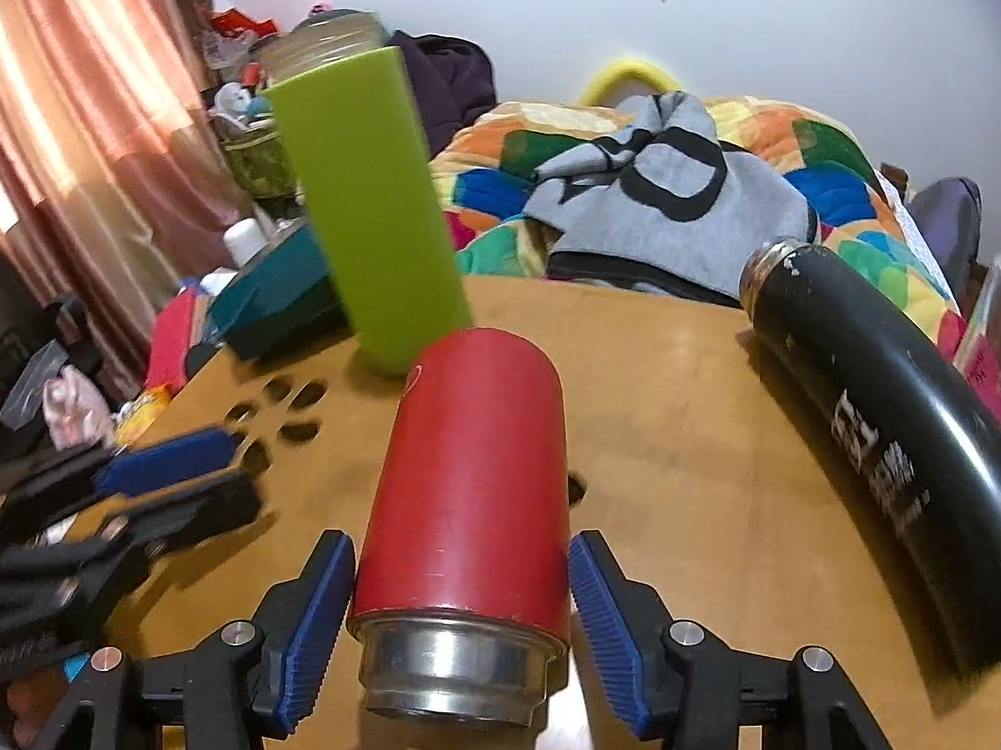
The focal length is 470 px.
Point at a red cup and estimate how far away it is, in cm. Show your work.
Position in the image: (475, 471)
Endpoints: (369, 521), (569, 531)
Span in the image = √((569 − 369)² + (531 − 521)²) = 200 px
Physical span ≈ 5.4 cm
Distance from the camera = focal length × physical span / span in the image = 470 × 5.4 / 200 = 12.7 cm
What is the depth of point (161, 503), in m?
0.118
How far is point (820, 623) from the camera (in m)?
0.116
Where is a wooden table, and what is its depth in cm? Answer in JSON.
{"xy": [696, 455], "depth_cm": 17.5}
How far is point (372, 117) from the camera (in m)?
0.154
